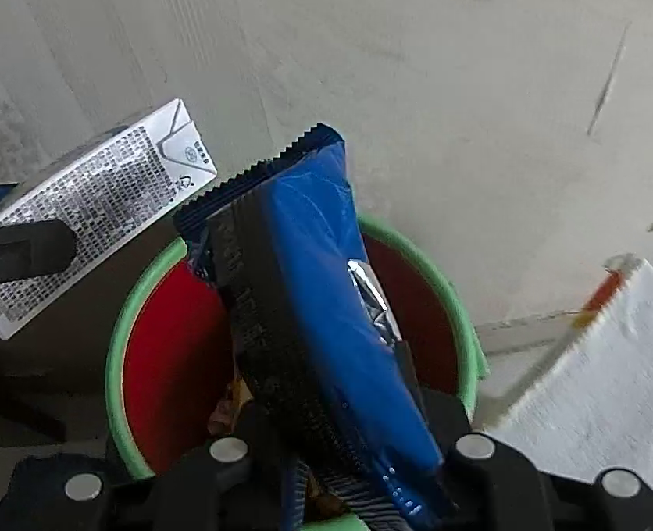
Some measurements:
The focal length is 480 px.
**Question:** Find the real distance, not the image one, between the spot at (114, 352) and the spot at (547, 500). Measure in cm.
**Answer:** about 28.9 centimetres

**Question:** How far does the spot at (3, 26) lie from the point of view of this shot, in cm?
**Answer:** about 21.6 centimetres

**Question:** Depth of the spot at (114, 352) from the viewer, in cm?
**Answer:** about 29.6 centimetres

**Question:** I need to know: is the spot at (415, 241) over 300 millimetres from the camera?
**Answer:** yep

